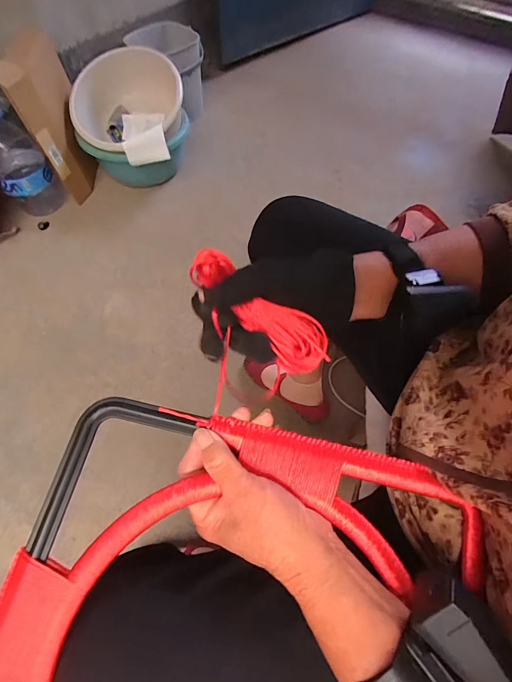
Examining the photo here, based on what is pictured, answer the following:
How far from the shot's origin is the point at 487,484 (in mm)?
215

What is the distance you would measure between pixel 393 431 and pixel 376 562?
0.12 metres

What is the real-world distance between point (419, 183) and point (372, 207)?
7.87 inches

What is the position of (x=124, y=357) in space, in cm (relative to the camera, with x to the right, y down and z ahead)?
(-35.7, 4.7, 88.6)

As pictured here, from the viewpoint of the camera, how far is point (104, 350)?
87.8 centimetres

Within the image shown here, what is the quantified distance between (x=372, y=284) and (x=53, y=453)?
0.79 meters

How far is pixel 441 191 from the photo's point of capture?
1306 mm

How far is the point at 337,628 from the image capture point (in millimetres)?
193

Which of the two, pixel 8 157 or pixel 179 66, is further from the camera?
pixel 179 66

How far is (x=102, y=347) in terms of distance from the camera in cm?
87.8

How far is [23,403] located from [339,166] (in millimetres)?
1241

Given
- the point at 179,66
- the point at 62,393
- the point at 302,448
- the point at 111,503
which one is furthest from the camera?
the point at 179,66

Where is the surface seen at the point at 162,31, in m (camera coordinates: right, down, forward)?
(-0.298, -0.988, 1.076)

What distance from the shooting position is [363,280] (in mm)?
298

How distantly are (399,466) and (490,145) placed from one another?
148.4 centimetres

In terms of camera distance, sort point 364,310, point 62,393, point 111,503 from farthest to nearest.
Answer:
1. point 62,393
2. point 111,503
3. point 364,310

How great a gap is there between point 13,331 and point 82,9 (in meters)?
1.07

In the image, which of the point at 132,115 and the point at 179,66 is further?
the point at 179,66

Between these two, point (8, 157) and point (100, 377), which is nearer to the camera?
point (100, 377)

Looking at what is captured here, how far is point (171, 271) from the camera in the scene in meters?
0.99

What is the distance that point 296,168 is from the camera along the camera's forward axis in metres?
1.19

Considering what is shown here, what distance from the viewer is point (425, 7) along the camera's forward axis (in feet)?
4.41

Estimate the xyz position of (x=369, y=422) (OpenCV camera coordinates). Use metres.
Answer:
(0.163, 0.119, 0.464)
